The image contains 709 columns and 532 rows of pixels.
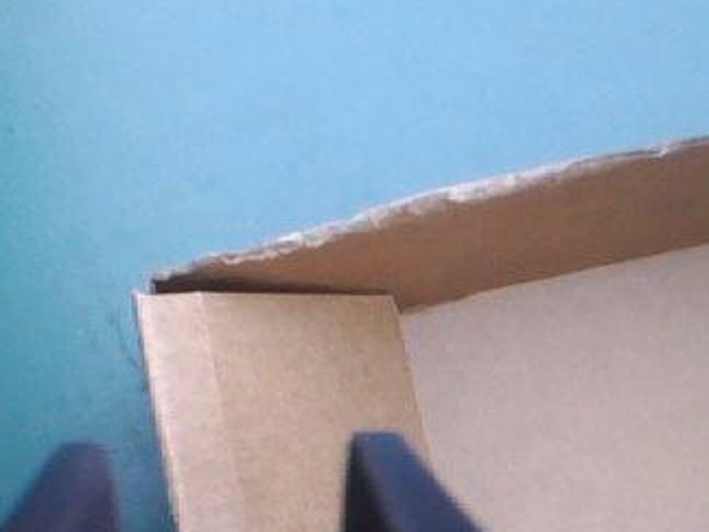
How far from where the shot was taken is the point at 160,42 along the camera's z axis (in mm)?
373

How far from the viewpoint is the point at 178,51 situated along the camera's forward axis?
37.3 centimetres

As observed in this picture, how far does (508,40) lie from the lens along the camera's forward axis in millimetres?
386

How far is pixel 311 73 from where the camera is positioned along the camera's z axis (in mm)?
377

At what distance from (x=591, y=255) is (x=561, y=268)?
0.60 inches

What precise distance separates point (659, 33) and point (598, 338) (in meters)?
0.112

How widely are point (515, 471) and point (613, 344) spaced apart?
0.052 metres

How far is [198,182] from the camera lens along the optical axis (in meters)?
0.364

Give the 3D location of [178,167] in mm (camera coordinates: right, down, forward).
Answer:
(-60, -34, 365)

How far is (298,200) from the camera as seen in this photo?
367mm

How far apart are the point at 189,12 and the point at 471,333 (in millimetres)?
148

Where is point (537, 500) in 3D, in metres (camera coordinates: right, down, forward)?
(0.055, 0.072, 0.345)

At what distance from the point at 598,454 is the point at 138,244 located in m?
0.160

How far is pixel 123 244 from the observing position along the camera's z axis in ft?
1.172

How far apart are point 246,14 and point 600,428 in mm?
182

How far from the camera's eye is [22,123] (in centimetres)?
36.2

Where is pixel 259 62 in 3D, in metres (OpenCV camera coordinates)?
(-0.033, -0.071, 0.376)

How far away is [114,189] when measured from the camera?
1.184 ft
